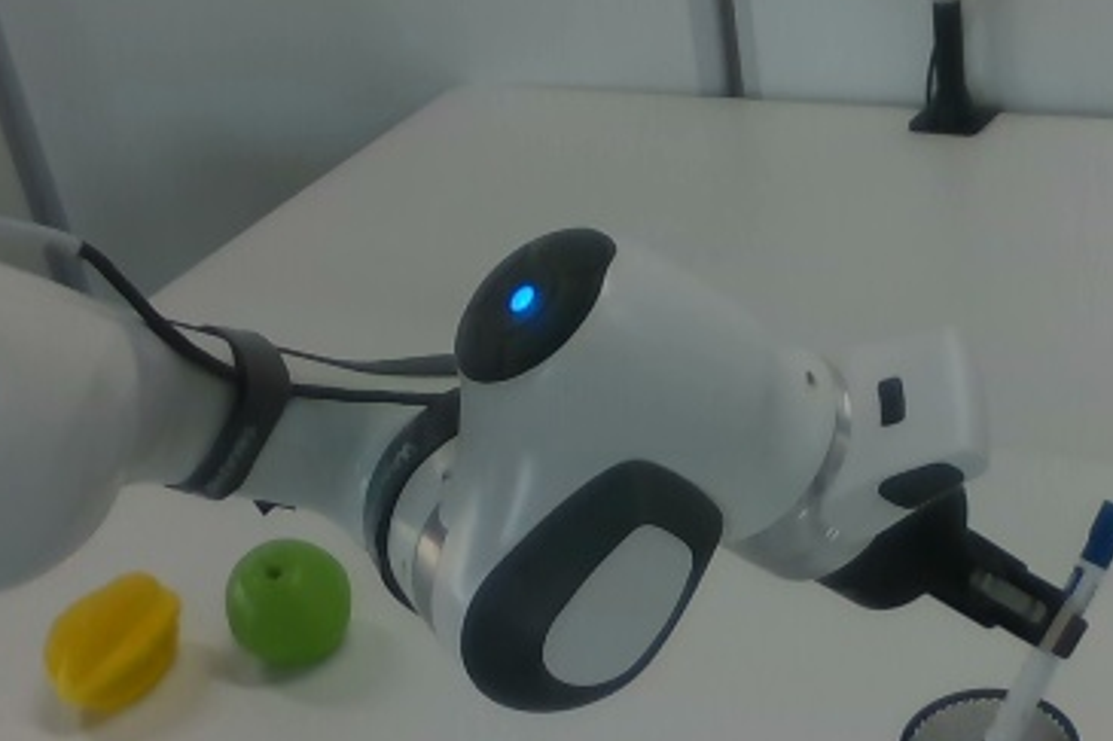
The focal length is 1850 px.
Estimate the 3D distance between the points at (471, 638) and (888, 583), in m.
0.192
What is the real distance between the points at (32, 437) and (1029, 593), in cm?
43.4
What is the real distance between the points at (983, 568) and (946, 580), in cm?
2.1
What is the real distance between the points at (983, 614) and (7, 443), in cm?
44.8
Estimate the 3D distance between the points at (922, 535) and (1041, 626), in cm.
7.0
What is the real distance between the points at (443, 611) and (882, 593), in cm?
19.8
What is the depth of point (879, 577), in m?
0.775
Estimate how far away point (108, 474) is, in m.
0.580
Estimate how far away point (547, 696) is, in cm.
69.8
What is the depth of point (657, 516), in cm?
67.6
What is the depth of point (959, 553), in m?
0.787
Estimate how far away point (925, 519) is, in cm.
77.1
